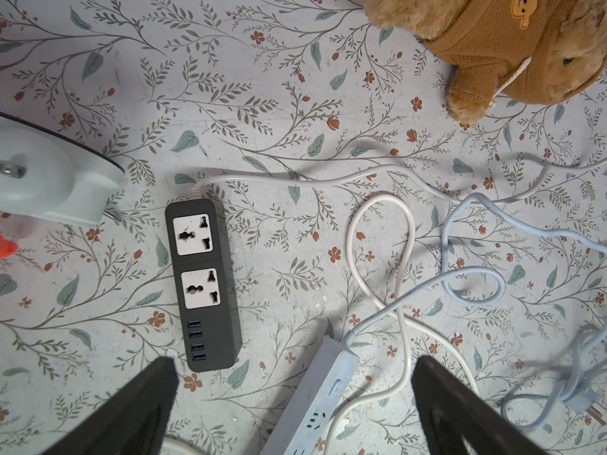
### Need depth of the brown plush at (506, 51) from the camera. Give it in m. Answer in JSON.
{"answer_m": 0.277}

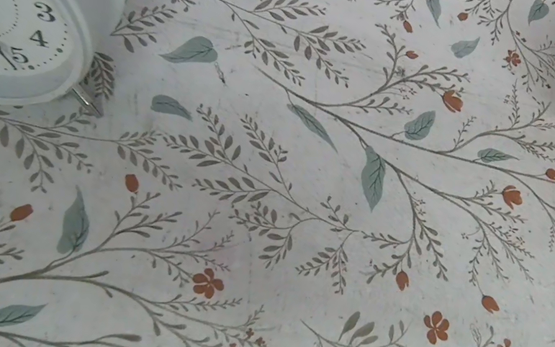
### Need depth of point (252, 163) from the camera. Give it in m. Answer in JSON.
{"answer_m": 0.278}

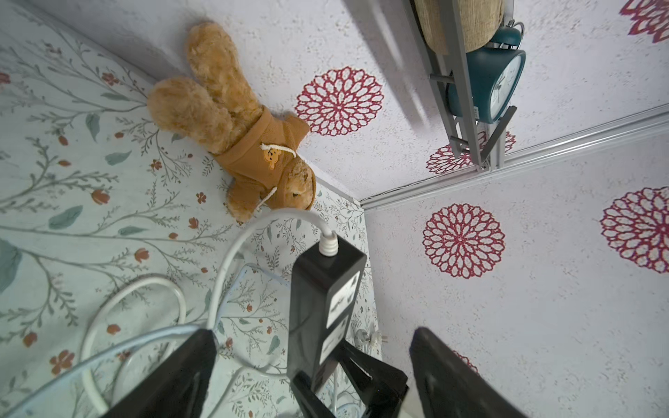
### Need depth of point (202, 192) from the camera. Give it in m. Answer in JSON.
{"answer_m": 0.349}

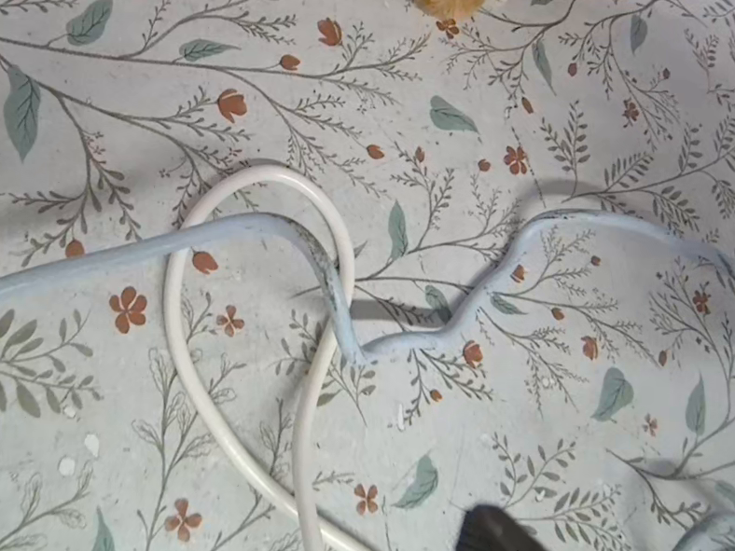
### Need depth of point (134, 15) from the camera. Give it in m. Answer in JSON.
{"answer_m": 0.263}

